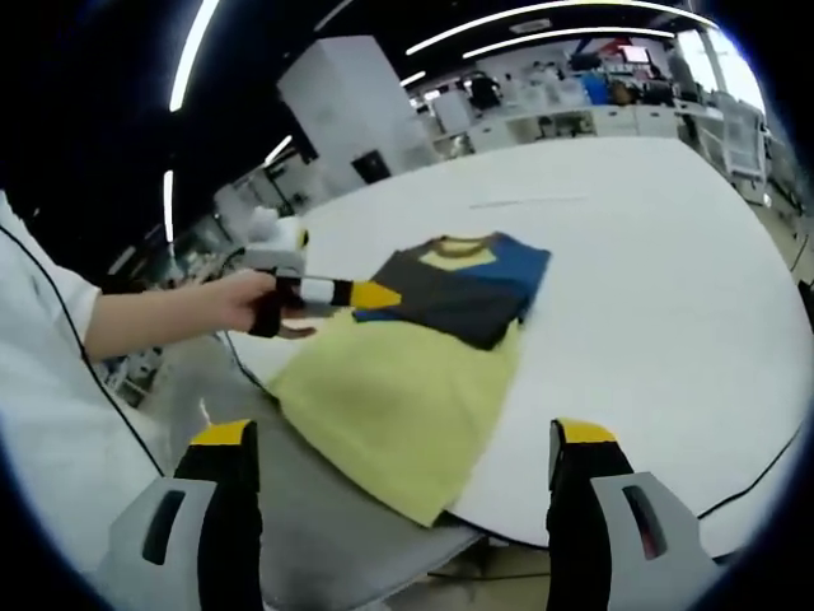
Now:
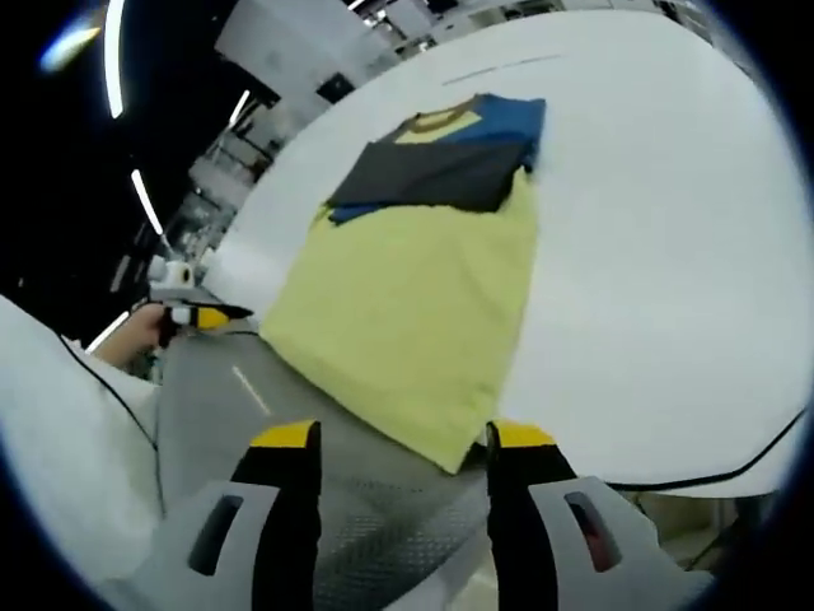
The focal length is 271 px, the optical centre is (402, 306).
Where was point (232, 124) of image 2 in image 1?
[266, 163]
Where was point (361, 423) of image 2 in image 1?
[354, 486]
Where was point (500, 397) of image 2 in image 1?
[465, 483]
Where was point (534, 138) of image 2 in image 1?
[532, 292]
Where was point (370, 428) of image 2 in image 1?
[362, 491]
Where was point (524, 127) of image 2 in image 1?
[527, 278]
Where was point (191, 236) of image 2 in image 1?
[197, 257]
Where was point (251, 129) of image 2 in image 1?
[281, 174]
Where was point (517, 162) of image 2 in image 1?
[513, 314]
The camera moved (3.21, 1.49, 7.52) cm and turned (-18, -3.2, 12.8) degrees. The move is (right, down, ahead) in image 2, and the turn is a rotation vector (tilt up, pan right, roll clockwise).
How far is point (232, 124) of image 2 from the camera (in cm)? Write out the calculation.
Match in image 1: (266, 163)
Lens distortion: too large to triangulate
Depth ≈ 398.6 cm
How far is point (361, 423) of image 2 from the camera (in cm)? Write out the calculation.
Match in image 1: (354, 486)
Lens distortion: too large to triangulate
Depth ≈ 20.7 cm
